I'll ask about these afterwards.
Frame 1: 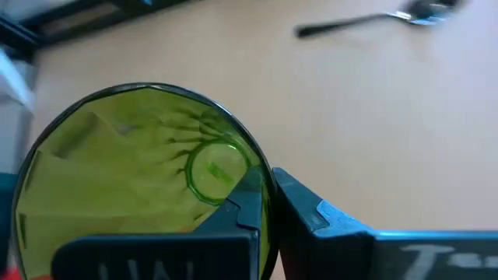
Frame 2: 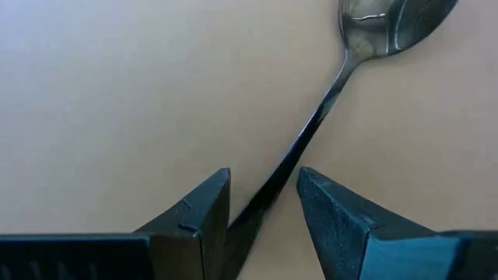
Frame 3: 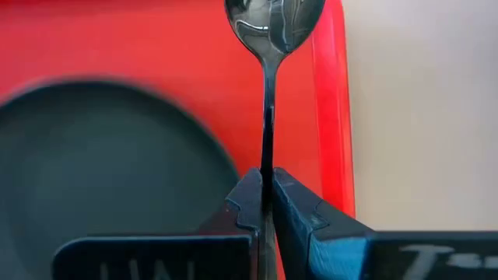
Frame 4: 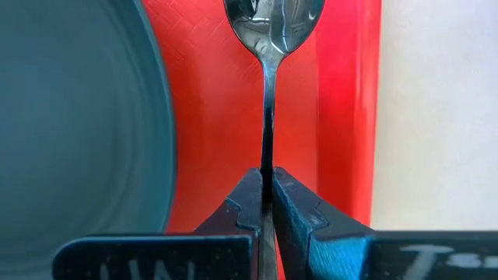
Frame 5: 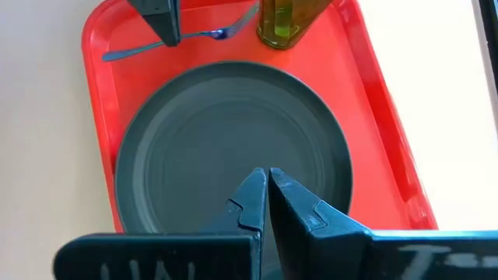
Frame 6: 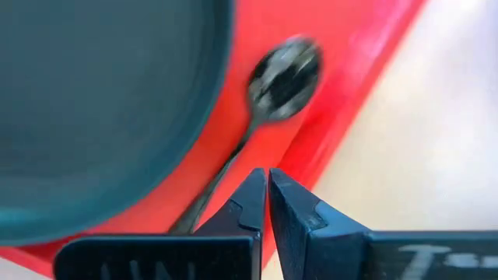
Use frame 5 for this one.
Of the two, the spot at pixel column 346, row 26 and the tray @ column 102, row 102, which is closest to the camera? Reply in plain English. The closer one is the tray @ column 102, row 102.
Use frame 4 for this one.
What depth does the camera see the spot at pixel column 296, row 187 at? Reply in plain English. Roughly 8.5 centimetres from the viewpoint.
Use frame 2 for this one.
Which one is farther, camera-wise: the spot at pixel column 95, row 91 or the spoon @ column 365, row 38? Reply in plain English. The spot at pixel column 95, row 91 sits farther back.
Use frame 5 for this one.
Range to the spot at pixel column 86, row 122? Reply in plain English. The depth is 30.8 centimetres.
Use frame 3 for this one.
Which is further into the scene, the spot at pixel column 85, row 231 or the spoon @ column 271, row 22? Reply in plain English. The spot at pixel column 85, row 231 sits farther back.
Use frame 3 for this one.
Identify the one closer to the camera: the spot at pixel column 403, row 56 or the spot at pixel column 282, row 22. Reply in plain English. Going with the spot at pixel column 282, row 22.
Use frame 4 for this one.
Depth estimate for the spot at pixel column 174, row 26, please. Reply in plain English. About 14.1 centimetres.
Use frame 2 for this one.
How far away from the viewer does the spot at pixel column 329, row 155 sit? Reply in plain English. I'd estimate 12.3 centimetres.
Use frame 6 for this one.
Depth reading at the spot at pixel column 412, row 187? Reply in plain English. 20.5 centimetres from the camera.
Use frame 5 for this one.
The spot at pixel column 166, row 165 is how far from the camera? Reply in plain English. Maybe 30.5 centimetres.
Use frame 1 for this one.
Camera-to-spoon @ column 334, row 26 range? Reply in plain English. 34.8 centimetres from the camera.
